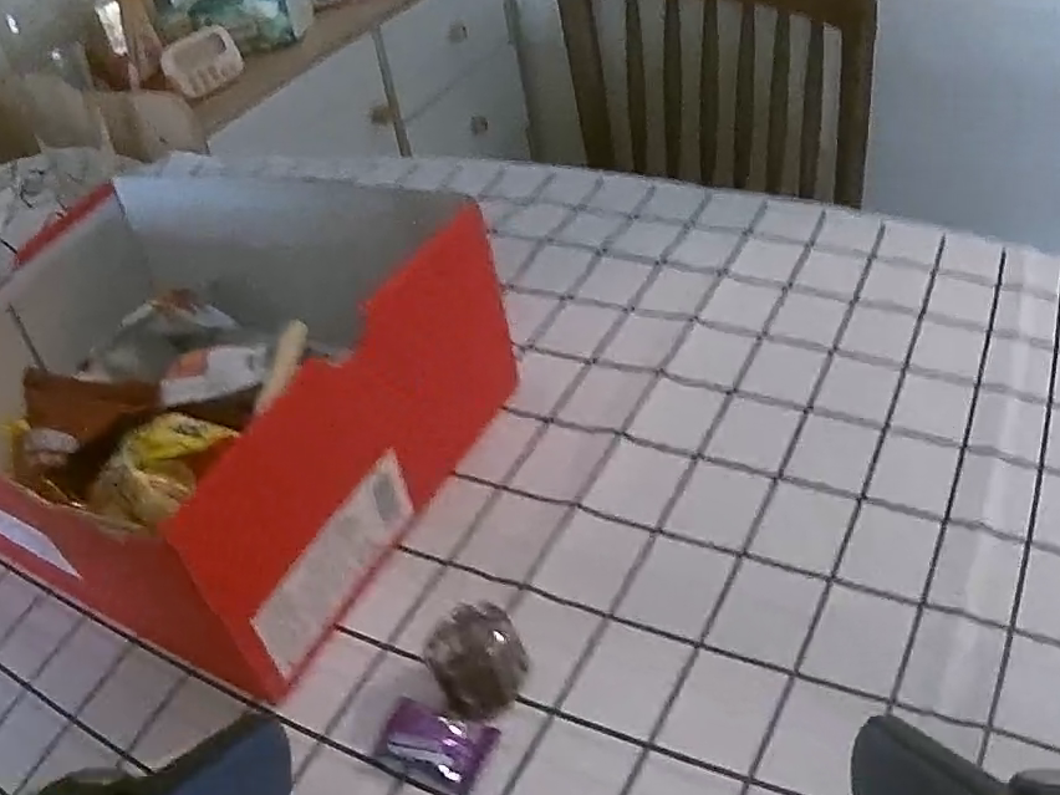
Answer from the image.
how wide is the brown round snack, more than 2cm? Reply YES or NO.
YES.
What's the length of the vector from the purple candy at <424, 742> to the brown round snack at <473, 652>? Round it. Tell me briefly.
Roughly 4cm.
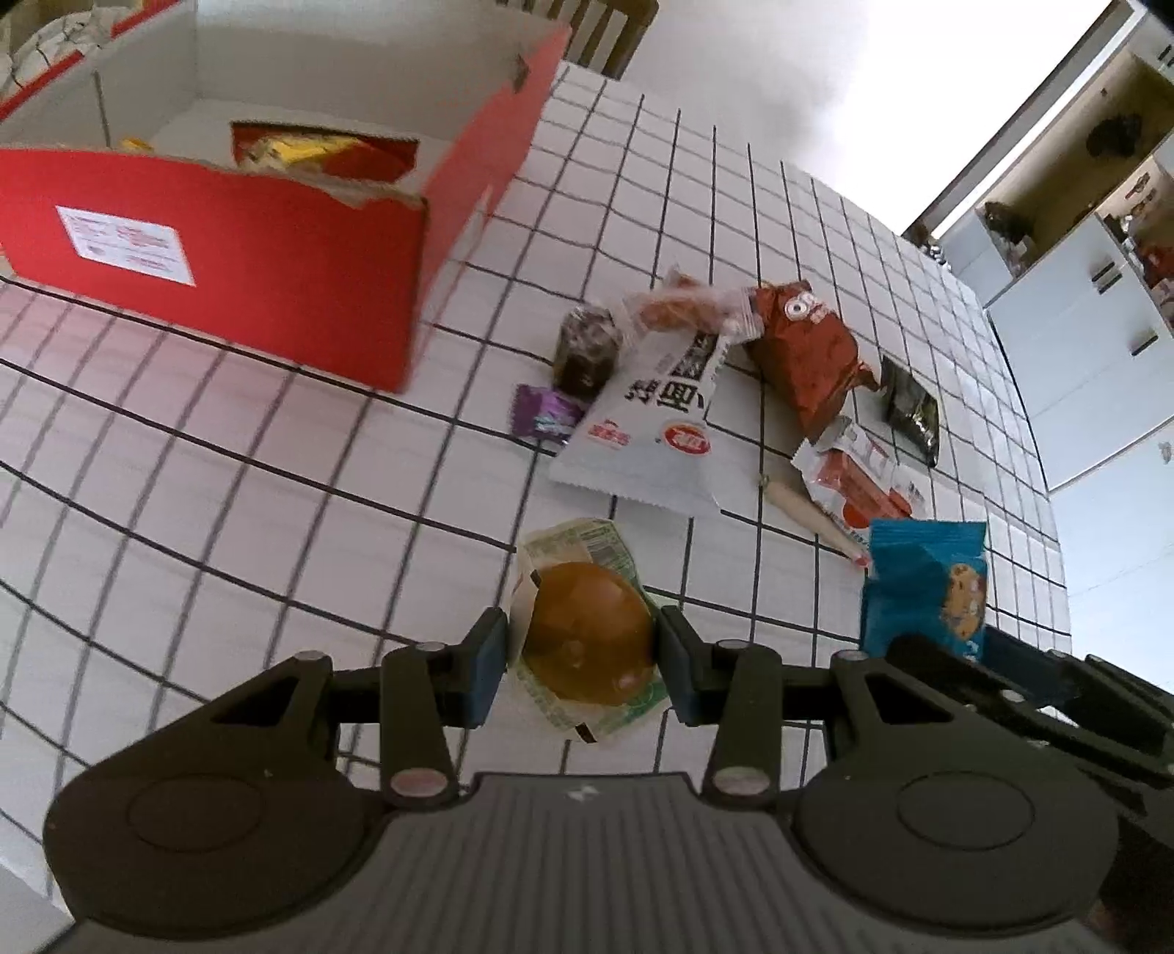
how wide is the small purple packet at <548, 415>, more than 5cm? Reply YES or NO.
NO.
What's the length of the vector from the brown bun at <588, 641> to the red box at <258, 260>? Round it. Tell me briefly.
Roughly 16cm.
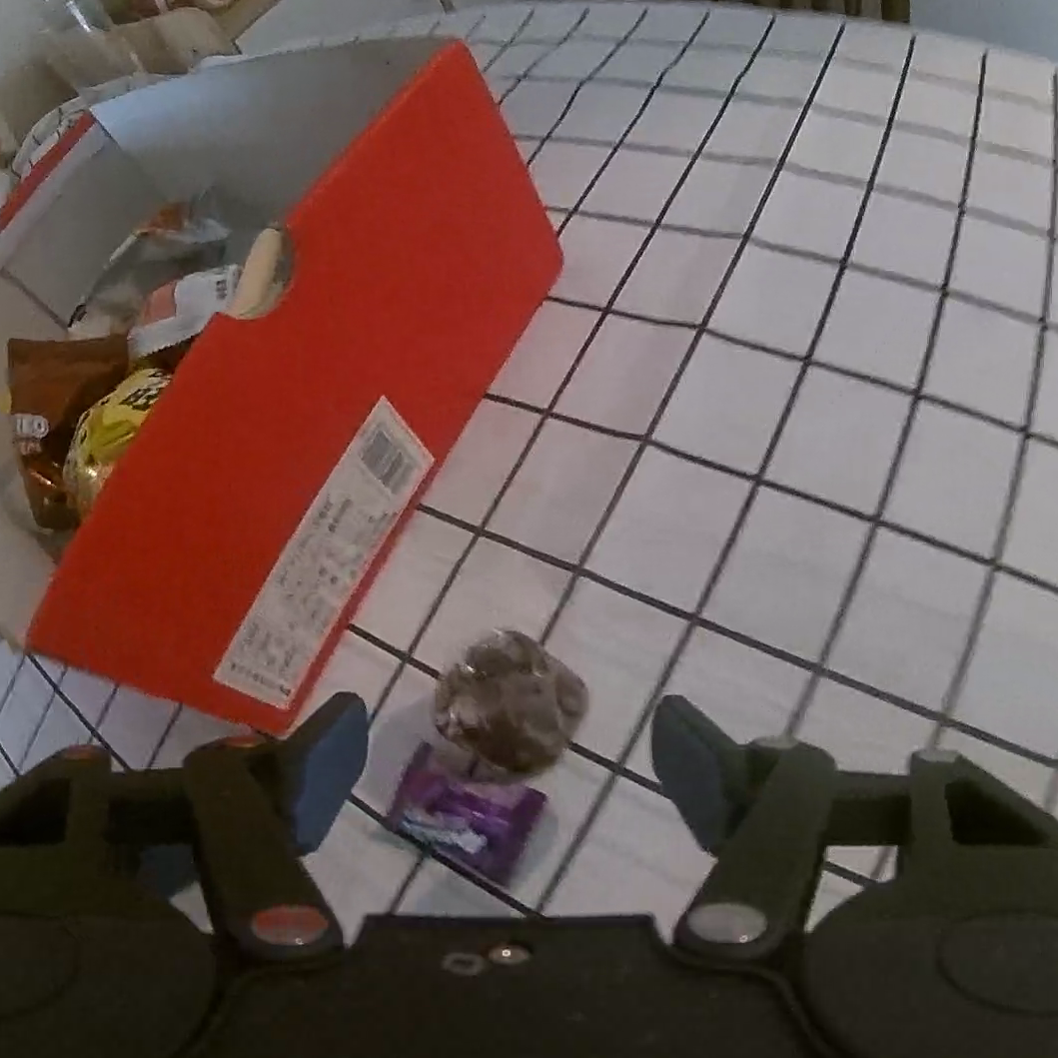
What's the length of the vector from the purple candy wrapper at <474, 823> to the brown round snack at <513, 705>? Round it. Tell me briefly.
Roughly 4cm.
